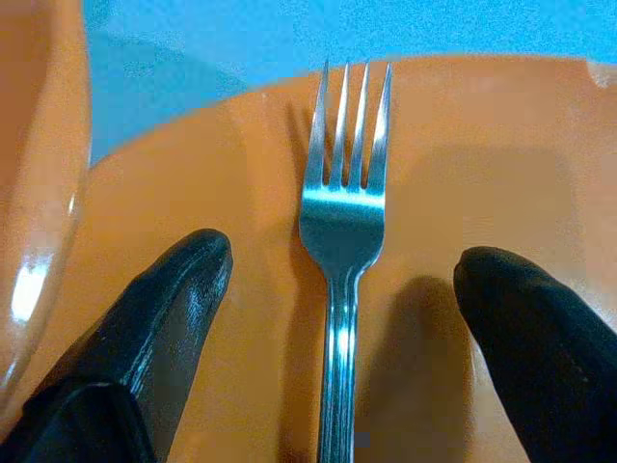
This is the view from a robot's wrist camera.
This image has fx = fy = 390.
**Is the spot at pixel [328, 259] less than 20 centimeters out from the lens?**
Yes.

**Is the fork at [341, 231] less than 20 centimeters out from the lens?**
Yes.

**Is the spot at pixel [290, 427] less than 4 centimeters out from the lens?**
No.

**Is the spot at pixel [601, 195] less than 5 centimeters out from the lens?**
No.

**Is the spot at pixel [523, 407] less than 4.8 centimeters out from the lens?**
No.

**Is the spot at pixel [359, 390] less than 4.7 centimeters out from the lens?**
No.

